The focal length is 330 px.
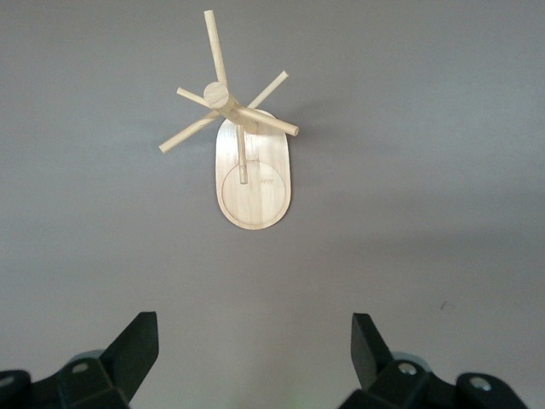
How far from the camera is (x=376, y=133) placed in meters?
0.596

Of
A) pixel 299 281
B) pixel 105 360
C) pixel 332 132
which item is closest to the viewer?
pixel 105 360

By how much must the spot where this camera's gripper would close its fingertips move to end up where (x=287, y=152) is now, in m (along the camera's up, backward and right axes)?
(0.163, -0.431, 0.032)

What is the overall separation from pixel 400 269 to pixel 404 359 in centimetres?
18.5

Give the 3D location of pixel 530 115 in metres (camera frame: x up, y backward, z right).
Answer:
(0.164, -0.580, 0.453)

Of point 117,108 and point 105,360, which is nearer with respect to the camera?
point 105,360

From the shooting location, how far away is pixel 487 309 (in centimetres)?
63.0

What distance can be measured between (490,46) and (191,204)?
1.971ft

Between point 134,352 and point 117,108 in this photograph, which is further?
point 117,108

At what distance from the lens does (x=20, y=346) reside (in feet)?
2.234

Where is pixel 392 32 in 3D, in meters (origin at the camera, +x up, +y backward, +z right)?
(0.306, -0.571, 0.204)

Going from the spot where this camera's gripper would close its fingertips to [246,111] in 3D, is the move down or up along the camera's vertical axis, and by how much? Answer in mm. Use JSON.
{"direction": "up", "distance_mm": 162}

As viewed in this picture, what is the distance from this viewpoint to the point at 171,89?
600 mm

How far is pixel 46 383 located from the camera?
10.5cm

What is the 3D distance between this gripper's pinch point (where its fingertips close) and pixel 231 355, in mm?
559

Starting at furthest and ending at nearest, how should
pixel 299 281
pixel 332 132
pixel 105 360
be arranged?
pixel 299 281 → pixel 332 132 → pixel 105 360

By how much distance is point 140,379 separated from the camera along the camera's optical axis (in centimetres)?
13.2

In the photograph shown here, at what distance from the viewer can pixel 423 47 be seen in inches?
22.53

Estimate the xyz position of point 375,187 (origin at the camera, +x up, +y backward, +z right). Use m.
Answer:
(0.039, -0.609, 0.184)

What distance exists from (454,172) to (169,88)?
21.38 inches

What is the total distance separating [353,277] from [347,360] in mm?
174

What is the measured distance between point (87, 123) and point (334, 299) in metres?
0.576

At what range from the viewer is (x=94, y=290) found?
0.658 meters

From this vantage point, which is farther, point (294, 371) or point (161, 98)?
point (294, 371)

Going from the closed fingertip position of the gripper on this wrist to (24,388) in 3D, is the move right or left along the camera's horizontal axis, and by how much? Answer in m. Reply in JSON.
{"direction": "left", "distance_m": 0.064}

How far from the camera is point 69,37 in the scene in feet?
1.947

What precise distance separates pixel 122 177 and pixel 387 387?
63.1 centimetres
